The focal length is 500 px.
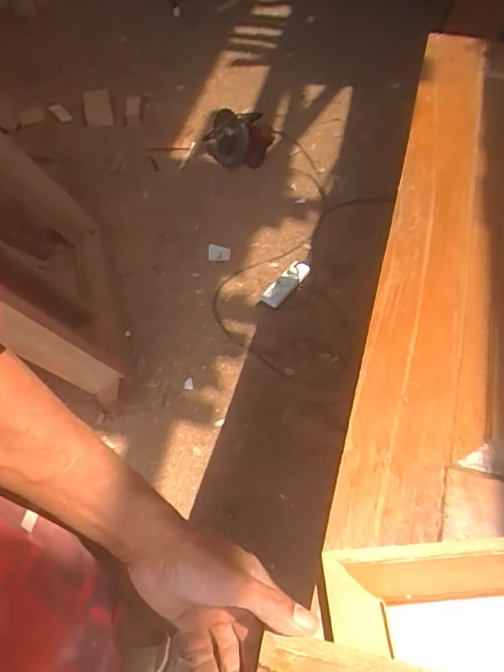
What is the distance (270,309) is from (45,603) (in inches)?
50.02

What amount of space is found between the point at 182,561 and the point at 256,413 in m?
1.012

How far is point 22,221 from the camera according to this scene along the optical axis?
5.590 ft

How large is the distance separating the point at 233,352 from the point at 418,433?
979mm

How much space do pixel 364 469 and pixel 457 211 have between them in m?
0.403

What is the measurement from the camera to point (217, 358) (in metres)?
1.437

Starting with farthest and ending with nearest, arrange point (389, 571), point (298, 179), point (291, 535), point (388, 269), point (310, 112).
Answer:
point (310, 112), point (298, 179), point (291, 535), point (388, 269), point (389, 571)

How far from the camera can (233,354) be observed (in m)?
1.449

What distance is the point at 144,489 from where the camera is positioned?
14.58 inches

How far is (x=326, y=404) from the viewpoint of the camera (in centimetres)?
136.2

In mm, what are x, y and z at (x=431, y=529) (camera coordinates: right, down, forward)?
(160, 172, 446)

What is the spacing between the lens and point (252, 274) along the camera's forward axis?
161.0 centimetres

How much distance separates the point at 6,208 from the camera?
66.39 inches

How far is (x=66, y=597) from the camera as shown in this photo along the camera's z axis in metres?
0.343

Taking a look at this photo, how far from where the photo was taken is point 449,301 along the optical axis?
1.932ft

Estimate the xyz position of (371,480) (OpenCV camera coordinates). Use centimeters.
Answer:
(11.3, 13.6, 47.3)

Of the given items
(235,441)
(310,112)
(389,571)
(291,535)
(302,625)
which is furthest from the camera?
(310,112)

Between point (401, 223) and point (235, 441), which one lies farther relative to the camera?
point (235, 441)

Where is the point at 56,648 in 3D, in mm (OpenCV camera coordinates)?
(-118, 188, 301)

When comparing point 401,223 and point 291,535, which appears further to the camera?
point 291,535

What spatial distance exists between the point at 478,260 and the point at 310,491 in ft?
2.587

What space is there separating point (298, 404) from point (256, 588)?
1.026m

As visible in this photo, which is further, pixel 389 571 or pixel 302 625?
pixel 389 571
